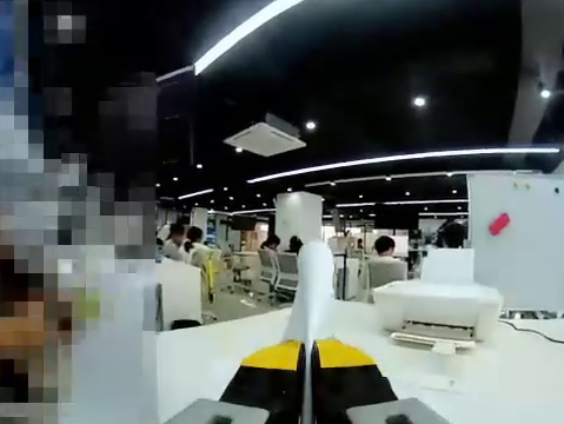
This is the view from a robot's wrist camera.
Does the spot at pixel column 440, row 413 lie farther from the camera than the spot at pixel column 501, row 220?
No
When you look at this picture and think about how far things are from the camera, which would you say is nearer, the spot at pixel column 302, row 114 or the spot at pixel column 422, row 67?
The spot at pixel column 422, row 67
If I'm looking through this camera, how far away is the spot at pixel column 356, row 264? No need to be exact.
14 feet
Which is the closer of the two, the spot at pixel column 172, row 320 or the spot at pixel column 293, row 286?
The spot at pixel column 172, row 320
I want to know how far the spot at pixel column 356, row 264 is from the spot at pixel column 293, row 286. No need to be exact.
6 feet
